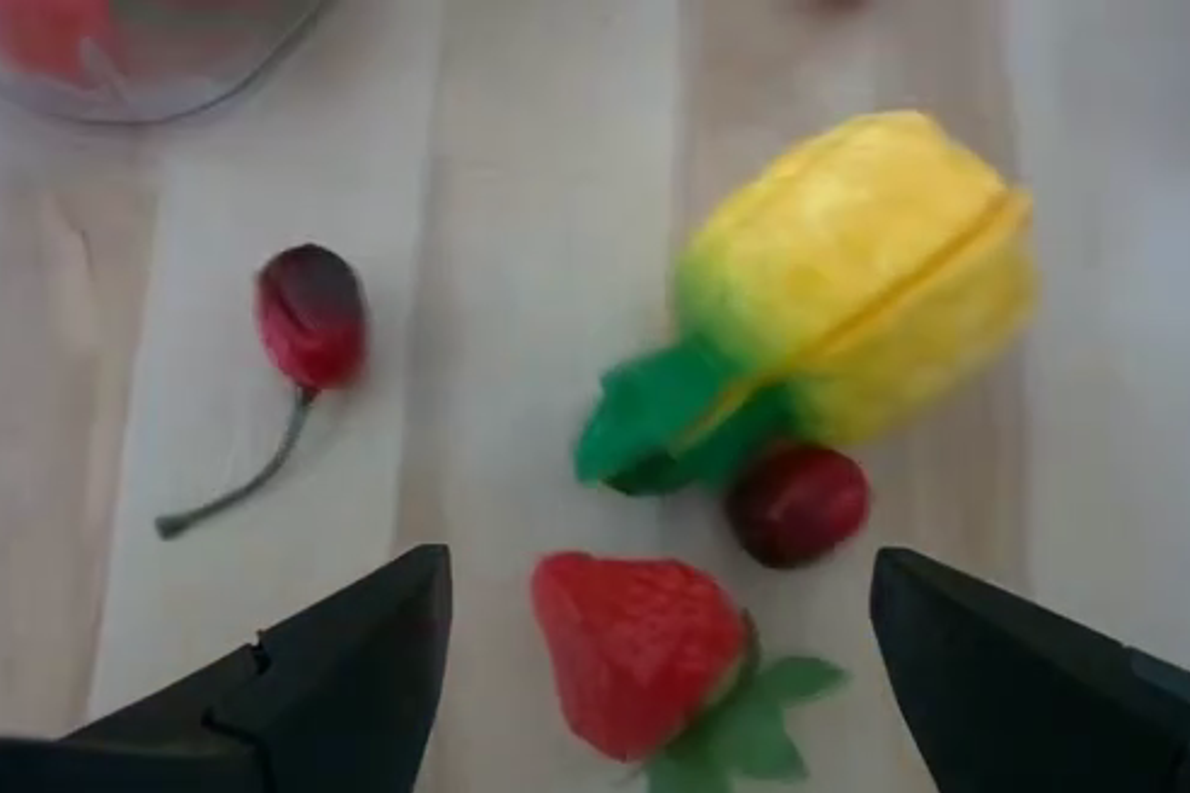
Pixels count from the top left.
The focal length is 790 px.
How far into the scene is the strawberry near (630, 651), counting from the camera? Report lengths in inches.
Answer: It's 4.5 inches away.
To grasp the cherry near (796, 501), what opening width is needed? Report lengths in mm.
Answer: It measures about 24 millimetres.
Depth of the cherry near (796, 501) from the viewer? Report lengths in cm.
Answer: Around 13.0 centimetres.
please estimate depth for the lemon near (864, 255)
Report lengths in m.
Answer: Somewhere near 0.110 metres.
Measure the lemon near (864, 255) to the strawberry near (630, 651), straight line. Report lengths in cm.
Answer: 6.6 centimetres
